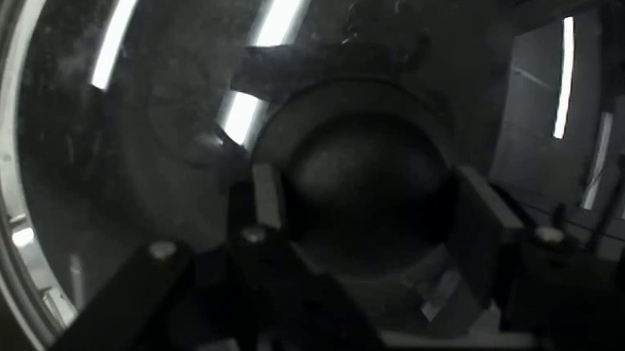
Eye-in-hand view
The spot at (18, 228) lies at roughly 20 centimetres from the camera.
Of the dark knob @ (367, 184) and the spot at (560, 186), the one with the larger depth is the spot at (560, 186).
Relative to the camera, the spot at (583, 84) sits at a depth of 23 centimetres.
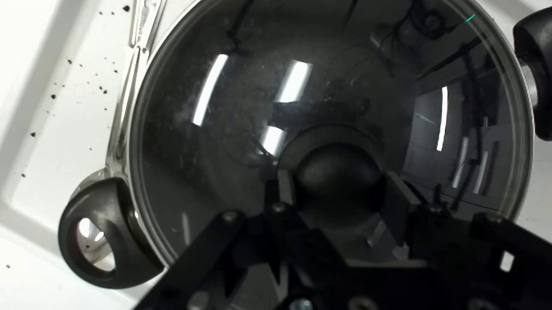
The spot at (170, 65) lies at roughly 20 centimetres from the camera.
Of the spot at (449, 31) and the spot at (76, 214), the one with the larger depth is the spot at (76, 214).
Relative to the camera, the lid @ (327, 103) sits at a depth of 21 centimetres.
